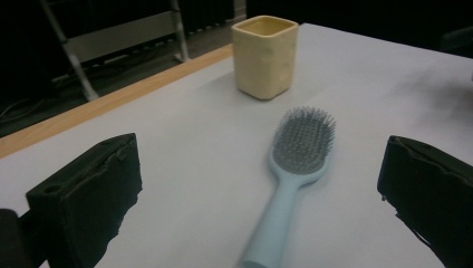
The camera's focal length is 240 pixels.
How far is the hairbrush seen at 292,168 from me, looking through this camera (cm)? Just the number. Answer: 27.2
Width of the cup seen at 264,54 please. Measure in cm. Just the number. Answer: 9.9
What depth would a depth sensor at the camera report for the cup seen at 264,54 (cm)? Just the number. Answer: 35.2
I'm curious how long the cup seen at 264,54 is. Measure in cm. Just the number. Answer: 14.0
